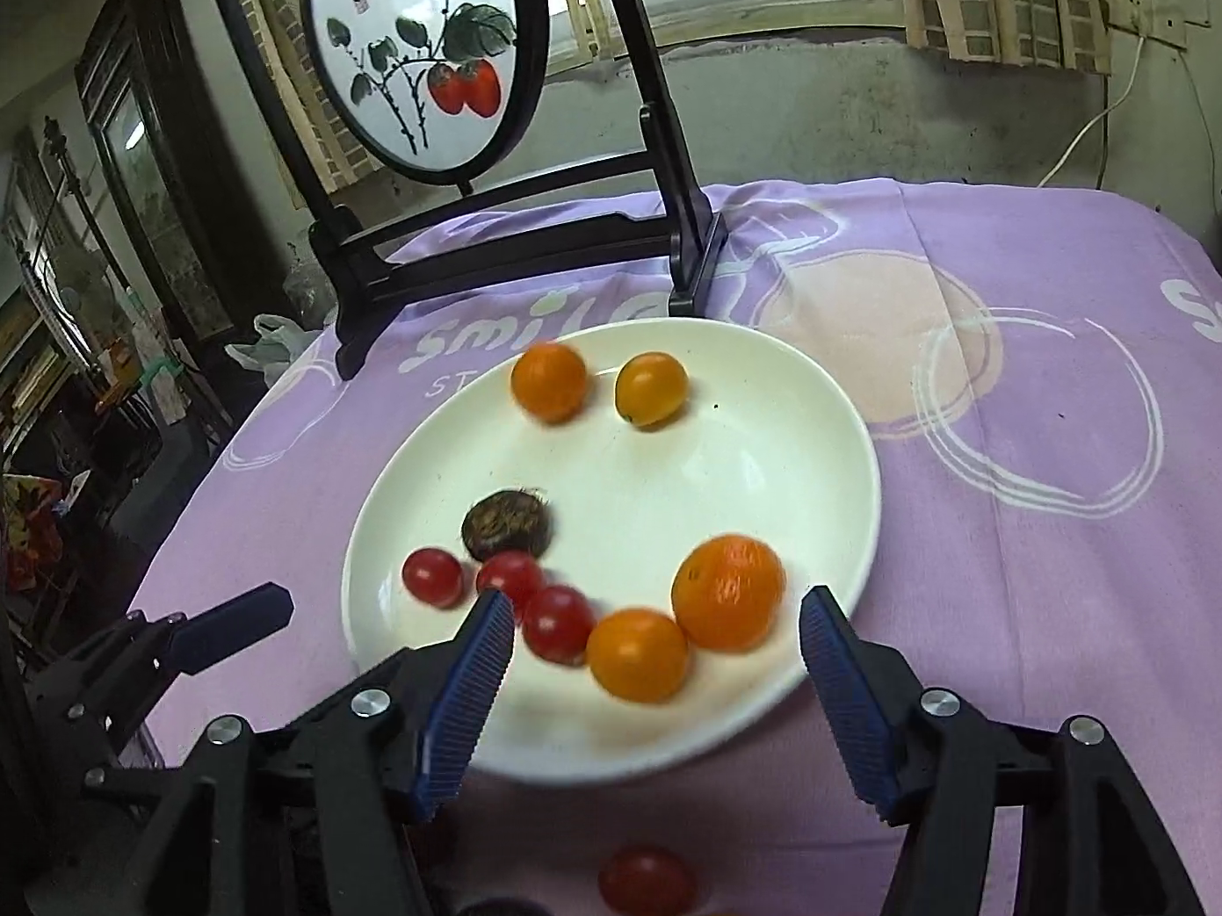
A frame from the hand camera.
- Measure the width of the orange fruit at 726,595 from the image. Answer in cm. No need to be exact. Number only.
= 4
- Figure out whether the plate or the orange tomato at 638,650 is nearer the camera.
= orange tomato
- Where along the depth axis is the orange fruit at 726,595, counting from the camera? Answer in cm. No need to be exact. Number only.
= 18
